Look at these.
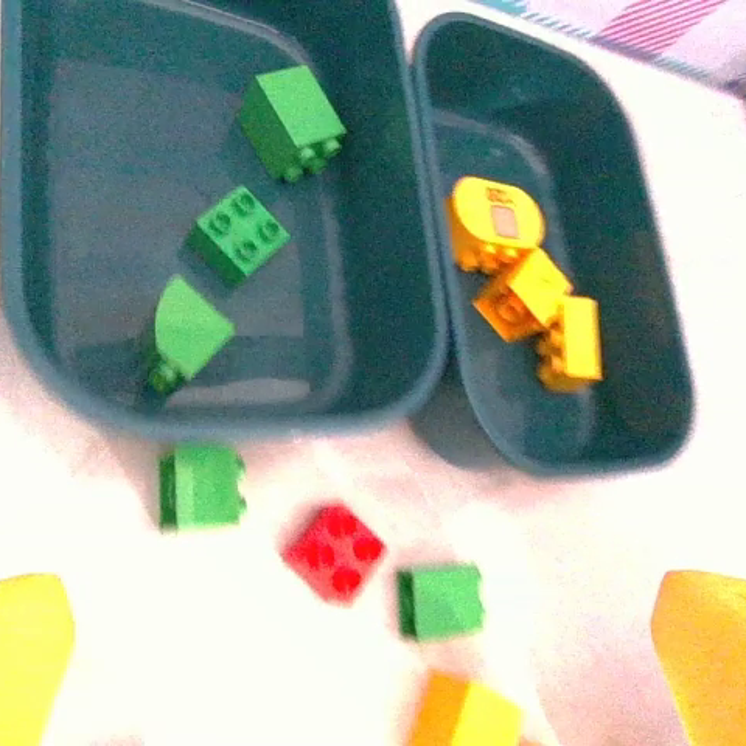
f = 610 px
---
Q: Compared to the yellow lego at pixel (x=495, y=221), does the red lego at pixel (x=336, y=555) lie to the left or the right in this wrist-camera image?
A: left
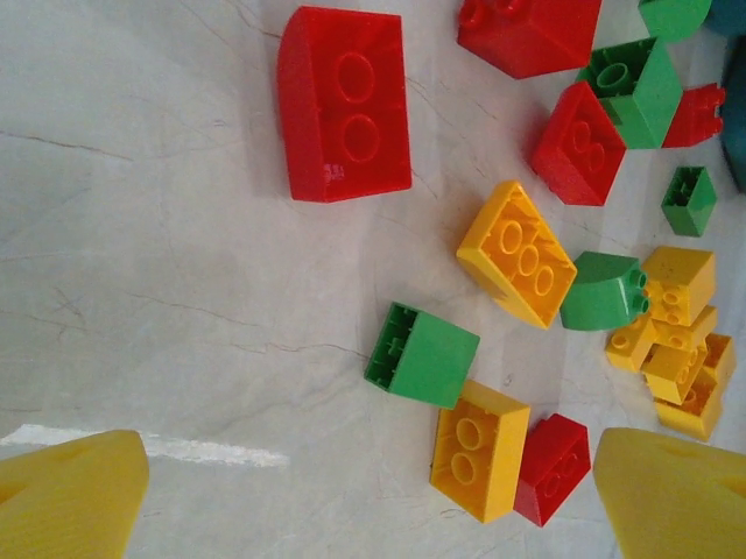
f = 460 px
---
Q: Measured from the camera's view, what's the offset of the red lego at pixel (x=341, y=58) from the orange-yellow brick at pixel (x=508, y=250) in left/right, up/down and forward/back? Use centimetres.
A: left by 6, up by 5 and back by 6
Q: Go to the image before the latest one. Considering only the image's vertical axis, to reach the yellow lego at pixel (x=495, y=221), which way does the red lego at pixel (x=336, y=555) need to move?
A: up
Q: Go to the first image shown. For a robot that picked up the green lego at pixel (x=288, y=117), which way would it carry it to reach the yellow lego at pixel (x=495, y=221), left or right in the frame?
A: right
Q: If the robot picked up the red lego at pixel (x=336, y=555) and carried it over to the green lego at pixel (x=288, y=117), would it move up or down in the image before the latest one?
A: up
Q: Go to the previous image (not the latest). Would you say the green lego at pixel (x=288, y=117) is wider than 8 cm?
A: no
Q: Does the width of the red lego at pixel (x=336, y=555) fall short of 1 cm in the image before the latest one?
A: no
